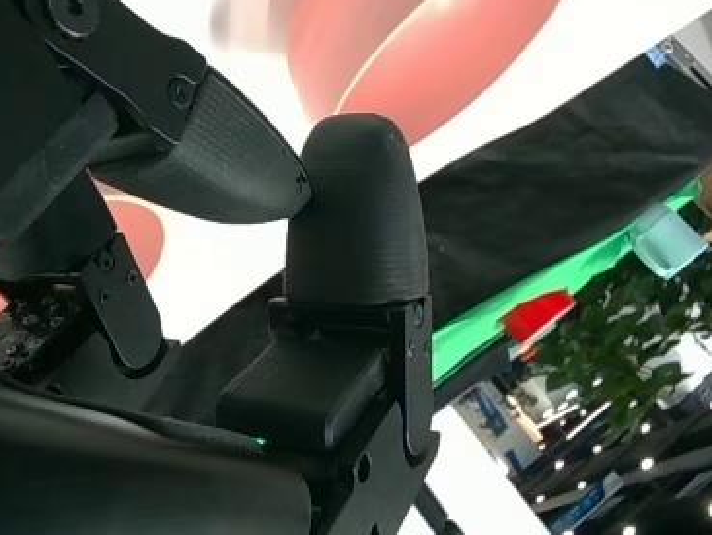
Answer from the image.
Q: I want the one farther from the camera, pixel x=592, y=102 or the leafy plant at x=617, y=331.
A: Comparing how far pixel x=592, y=102 and the leafy plant at x=617, y=331 are from the camera, the farther is the leafy plant at x=617, y=331.
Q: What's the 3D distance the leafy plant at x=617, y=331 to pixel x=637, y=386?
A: The leafy plant at x=617, y=331 and pixel x=637, y=386 are 0.30 m apart.
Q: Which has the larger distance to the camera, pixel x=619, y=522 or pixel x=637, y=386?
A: When pixel x=619, y=522 and pixel x=637, y=386 are compared by camera distance, the farther is pixel x=619, y=522.
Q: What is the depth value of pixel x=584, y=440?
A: The distance between the lens and pixel x=584, y=440 is 4.88 m.
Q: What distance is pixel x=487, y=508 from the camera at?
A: Seen from the camera, pixel x=487, y=508 lies at a depth of 1.84 m.
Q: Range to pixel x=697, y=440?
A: Pixel x=697, y=440 lies at roughly 4.85 m from the camera.
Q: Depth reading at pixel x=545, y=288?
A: Pixel x=545, y=288 lies at roughly 1.11 m from the camera.
